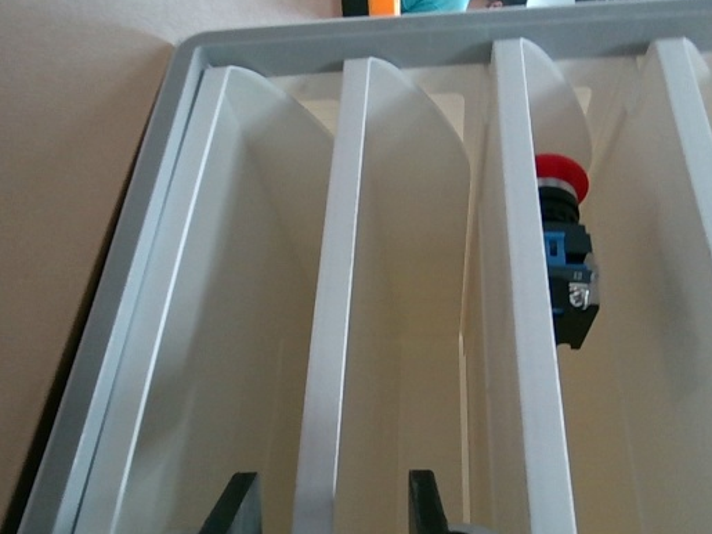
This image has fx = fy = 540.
In the actual world, the red-capped switch @ (561, 238) is how far from the spot at pixel (675, 141)?
=> About 5.7 centimeters
Depth reading at the red-capped switch @ (561, 238)?
=> About 20.5 centimeters
Which is nearer in depth, the spot at pixel (210, 379) or the spot at pixel (544, 500)?
=> The spot at pixel (544, 500)
Could you work out the distance between the spot at pixel (35, 494) and the spot at pixel (613, 347)?
=> About 23.8 centimeters
Tell me the distance between the camera and the spot at pixel (675, 141).
=> About 20.4 centimeters
